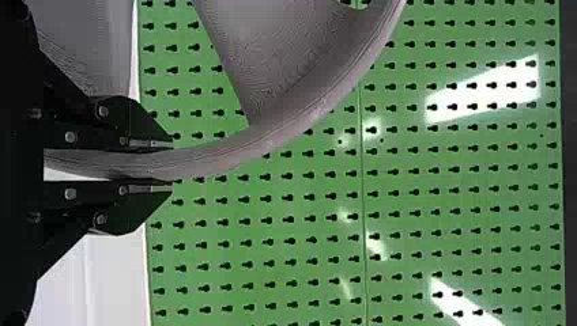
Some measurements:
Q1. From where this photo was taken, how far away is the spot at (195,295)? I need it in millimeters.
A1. I'd say 666 mm.

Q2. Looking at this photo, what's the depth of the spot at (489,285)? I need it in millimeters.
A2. 701 mm.

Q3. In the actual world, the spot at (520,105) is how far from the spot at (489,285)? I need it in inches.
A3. Straight line: 17.5 in.

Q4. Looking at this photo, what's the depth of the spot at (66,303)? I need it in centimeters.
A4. I'd say 40.7 cm.

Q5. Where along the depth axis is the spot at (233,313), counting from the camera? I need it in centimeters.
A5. Its depth is about 67.1 cm.

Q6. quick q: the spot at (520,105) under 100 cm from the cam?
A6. yep

